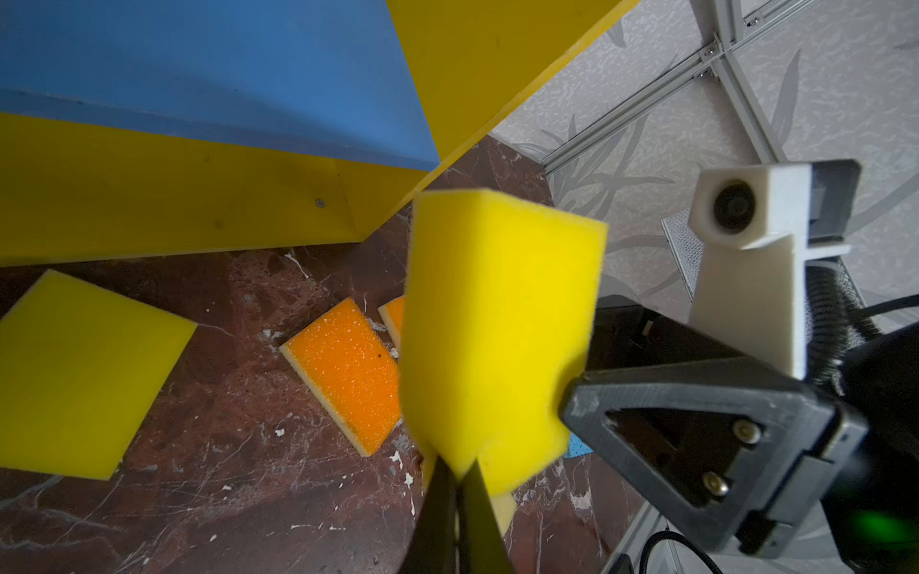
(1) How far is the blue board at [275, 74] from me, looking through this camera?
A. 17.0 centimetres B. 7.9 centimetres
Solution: A.
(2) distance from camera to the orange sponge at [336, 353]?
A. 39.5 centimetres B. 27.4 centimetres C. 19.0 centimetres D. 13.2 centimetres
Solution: B.
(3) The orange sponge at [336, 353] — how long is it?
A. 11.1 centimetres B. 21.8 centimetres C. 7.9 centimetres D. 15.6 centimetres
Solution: A.
